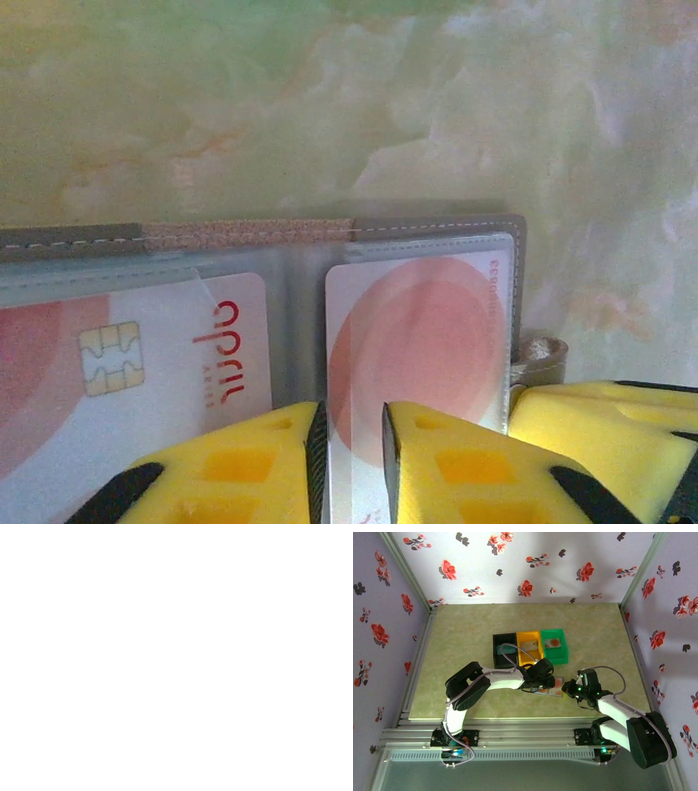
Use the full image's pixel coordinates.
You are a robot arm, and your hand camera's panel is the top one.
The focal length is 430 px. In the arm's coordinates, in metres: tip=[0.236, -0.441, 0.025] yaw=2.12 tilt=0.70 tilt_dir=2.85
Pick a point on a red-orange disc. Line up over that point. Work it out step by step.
Red-orange disc: pixel (420, 328)
Going straight down, the gripper lands at: (352, 395)
Offset right in the image ~ 0.019 m
Offset up in the image ~ 0.013 m
Image right, in the arm's axes = (cos(yaw), sin(yaw)) = (cos(2.12), sin(2.12)) = (-0.522, 0.853)
Image up, in the arm's axes = (-sin(yaw), cos(yaw)) = (-0.853, -0.522)
Move = offset right * image right + offset up * image up = 0.019 * (-0.522, 0.853) + 0.013 * (-0.853, -0.522) = (-0.021, 0.009) m
Target = tip + move = (0.236, -0.441) + (-0.021, 0.009) = (0.215, -0.432) m
Length of the move = sqrt((-0.021)**2 + 0.009**2) = 0.023 m
Lined up to begin with (within 0.02 m)? 0.023 >= 0.02, so no
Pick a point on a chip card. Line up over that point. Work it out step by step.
Chip card: pixel (164, 350)
Going straight down, the gripper lands at: (352, 395)
Offset right in the image ~ -0.039 m
Offset up in the image ~ 0.015 m
Image right, in the arm's axes = (cos(yaw), sin(yaw)) = (cos(2.12), sin(2.12)) = (-0.522, 0.853)
Image up, in the arm's axes = (-sin(yaw), cos(yaw)) = (-0.853, -0.522)
Move = offset right * image right + offset up * image up = -0.039 * (-0.522, 0.853) + 0.015 * (-0.853, -0.522) = (0.008, -0.041) m
Target = tip + move = (0.236, -0.441) + (0.008, -0.041) = (0.244, -0.482) m
Length of the move = sqrt(0.008**2 + (-0.041)**2) = 0.042 m
Lined up to begin with (within 0.02 m)? 0.042 >= 0.02, so no
